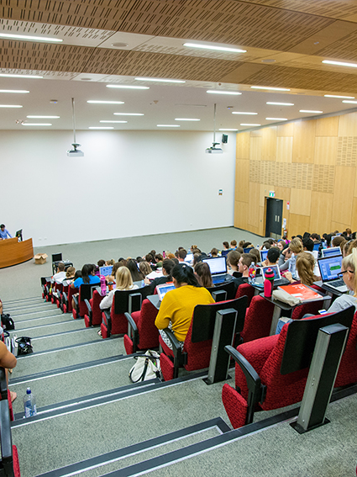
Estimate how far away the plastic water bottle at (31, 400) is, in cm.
317.6
